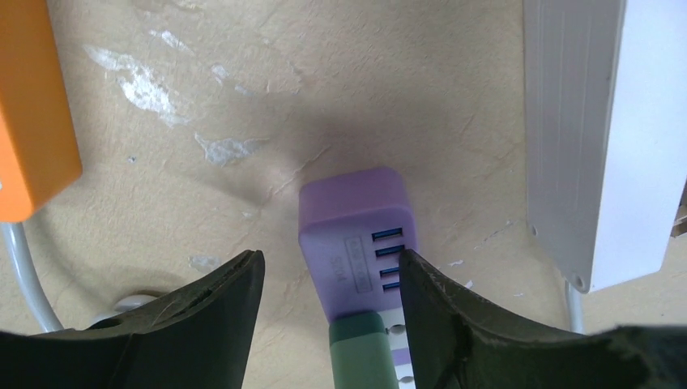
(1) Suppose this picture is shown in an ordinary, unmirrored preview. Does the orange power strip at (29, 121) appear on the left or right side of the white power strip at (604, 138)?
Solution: Left
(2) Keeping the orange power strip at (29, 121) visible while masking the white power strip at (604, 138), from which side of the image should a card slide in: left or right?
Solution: Right
